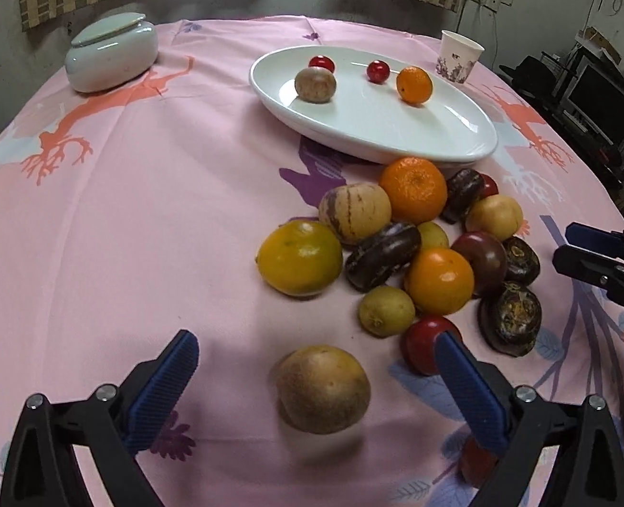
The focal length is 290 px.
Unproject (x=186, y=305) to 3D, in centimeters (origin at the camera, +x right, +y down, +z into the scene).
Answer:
(-6.6, 2.8, 14.4)

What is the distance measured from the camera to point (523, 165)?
276 mm

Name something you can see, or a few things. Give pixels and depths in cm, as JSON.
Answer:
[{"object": "pink tablecloth", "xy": [148, 194], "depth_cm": 17.9}, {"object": "striped pale fruit", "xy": [354, 212], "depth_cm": 15.1}, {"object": "white oval plate", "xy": [458, 135], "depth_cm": 26.6}, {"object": "lone tan round fruit", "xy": [322, 389], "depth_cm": 10.5}]

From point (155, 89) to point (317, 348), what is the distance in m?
0.318

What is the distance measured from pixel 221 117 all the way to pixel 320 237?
174 mm

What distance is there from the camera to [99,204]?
0.168 meters

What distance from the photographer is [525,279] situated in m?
0.162

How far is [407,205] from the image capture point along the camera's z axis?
170 millimetres

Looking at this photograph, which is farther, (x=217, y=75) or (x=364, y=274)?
(x=217, y=75)

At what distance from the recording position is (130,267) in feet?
0.488

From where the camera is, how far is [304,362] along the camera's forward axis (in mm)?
115

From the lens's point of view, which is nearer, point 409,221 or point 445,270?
point 445,270

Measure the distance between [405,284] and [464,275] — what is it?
32mm

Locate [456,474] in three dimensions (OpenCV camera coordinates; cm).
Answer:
(7.4, 11.6, 10.6)

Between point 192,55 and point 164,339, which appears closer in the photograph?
point 164,339

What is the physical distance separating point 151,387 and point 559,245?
12.91 inches

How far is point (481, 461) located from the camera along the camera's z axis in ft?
0.316

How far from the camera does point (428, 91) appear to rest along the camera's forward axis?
276 millimetres
